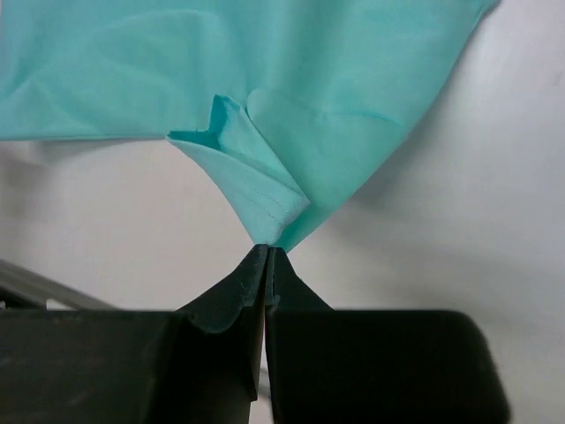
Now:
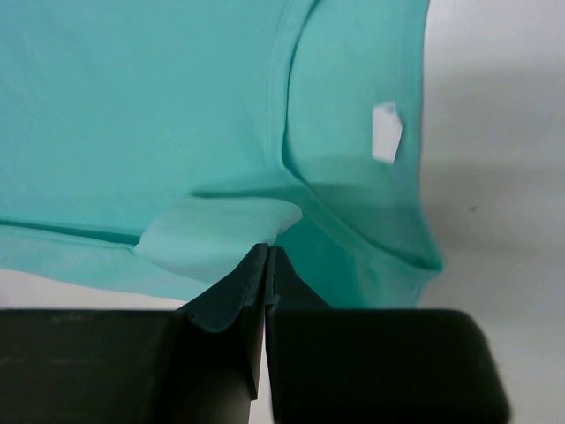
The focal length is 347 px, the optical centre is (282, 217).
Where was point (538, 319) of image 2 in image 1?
out of view
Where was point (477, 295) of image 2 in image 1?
[548, 182]
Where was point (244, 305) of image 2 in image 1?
on the gripper
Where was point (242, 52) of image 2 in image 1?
out of view
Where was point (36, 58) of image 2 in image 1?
out of view
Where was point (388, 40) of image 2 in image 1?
out of view
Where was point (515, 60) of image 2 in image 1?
out of view
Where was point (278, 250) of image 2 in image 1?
on the gripper
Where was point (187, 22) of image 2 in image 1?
out of view
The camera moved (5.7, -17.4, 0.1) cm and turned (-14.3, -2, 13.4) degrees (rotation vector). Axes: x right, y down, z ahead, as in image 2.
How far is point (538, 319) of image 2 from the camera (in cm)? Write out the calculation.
Same point in image 1: out of view, so can't triangulate
Depth ≈ 20.6 cm
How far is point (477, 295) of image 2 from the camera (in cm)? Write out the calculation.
Same point in image 1: (548, 182)
Lens distortion: small
With the camera's turn undone = (548, 182) rotated by (14.3, 2, -13.4) degrees = (564, 17)
Disparity in y = 17 - 295 = -278 px
Pixels from centre = 17 - 217 = -200 px
Depth = (focal length × move down - pixels from centre × move ahead) / disparity = (347 × (-17.4) - (-200) × 0.1) / (-278) = (-6037.8 - (-20)) / (-278) = -6017.8 / (-278) = 21.6 cm
